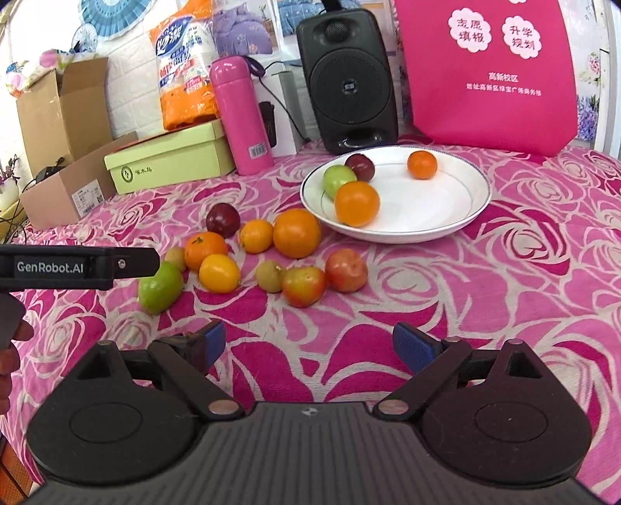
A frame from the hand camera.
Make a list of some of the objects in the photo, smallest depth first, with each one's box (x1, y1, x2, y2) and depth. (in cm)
red tomato: [282, 266, 327, 308], 19.8 cm
red tomato: [326, 249, 368, 293], 20.0 cm
green apple: [138, 261, 184, 315], 21.3 cm
small green fruit: [255, 260, 285, 293], 21.7 cm
orange fruit: [198, 254, 241, 294], 22.3 cm
orange fruit: [273, 209, 321, 259], 24.2 cm
orange fruit: [184, 232, 228, 272], 24.5 cm
orange fruit: [334, 181, 380, 227], 25.4 cm
orange fruit: [239, 219, 273, 254], 26.0 cm
white plate: [300, 146, 491, 244], 27.9 cm
green apple: [323, 165, 357, 200], 30.0 cm
orange fruit: [407, 150, 438, 179], 31.2 cm
black speaker: [297, 9, 398, 154], 33.6 cm
pink thermos bottle: [210, 56, 274, 175], 35.7 cm
orange plastic package: [149, 0, 219, 130], 38.4 cm
light green shoebox: [104, 120, 235, 194], 42.2 cm

